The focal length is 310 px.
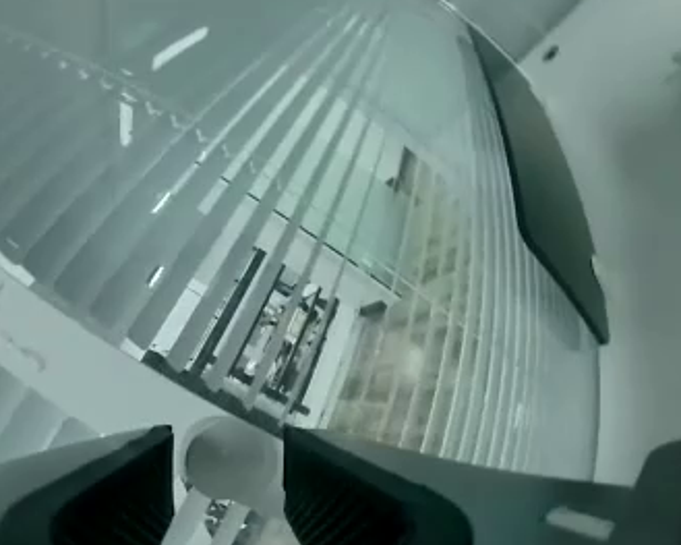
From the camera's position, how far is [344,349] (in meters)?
0.194

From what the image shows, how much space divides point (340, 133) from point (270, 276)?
171mm

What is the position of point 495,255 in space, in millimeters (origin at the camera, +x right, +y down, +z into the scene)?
(160, -17, 331)

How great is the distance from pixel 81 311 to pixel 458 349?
0.258 meters

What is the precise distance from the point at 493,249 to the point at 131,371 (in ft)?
1.112

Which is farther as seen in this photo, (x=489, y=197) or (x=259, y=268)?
(x=489, y=197)

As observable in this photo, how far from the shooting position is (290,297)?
0.186 metres

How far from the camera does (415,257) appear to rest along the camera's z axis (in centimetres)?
26.5

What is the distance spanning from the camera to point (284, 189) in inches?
8.62

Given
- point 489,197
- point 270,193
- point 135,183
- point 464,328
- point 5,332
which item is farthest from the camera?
point 489,197

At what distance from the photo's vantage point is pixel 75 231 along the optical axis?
125mm

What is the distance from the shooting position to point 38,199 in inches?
4.58

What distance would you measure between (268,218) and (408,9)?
809 mm

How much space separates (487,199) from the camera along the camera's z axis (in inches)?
14.49

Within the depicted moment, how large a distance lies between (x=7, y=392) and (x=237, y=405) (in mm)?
110

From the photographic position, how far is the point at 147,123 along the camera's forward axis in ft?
0.578

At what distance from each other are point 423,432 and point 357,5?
0.668 m

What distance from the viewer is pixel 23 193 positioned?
0.366 feet

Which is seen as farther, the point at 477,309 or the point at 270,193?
the point at 477,309

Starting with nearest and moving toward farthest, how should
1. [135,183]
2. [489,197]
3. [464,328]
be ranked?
1. [135,183]
2. [464,328]
3. [489,197]

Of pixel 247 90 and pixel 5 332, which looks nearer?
pixel 5 332

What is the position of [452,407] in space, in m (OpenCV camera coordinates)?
(0.085, 0.095, 0.226)

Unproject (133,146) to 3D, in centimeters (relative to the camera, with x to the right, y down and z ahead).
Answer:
(-12.8, -8.6, 16.4)
